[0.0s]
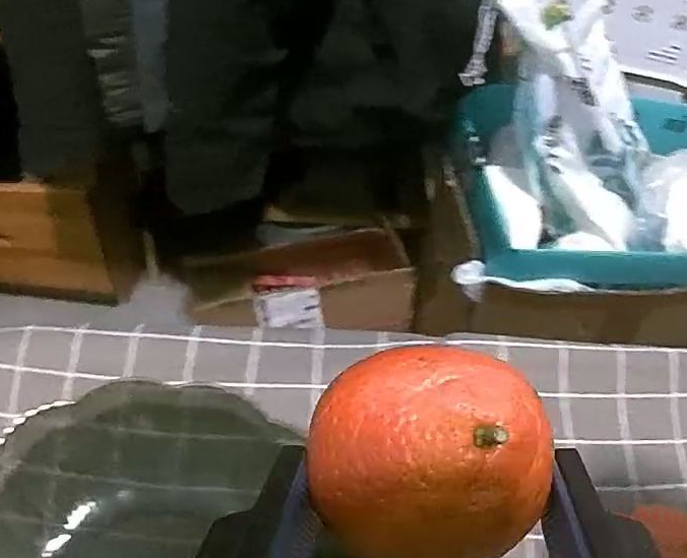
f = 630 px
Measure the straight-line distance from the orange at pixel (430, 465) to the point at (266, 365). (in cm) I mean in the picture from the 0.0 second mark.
30.1 centimeters
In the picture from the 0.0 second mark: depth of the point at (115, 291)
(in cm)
87.4 centimeters
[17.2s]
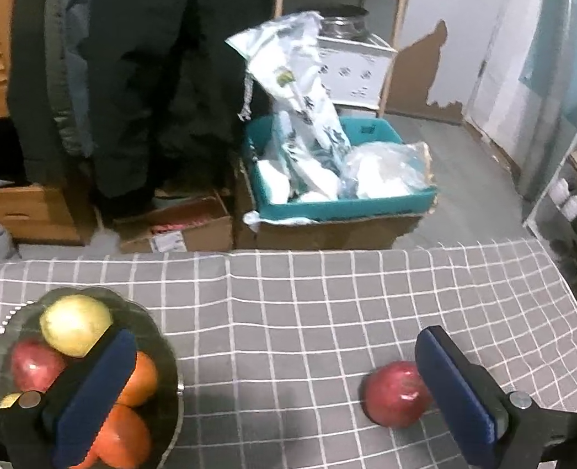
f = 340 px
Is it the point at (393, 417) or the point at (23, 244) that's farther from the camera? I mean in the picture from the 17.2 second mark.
the point at (23, 244)
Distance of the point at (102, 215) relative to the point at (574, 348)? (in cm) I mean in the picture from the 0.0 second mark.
64.6 centimeters
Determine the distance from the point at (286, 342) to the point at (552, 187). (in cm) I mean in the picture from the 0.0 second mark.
32.6 centimeters
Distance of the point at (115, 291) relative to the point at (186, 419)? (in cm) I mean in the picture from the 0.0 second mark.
59.8 centimeters
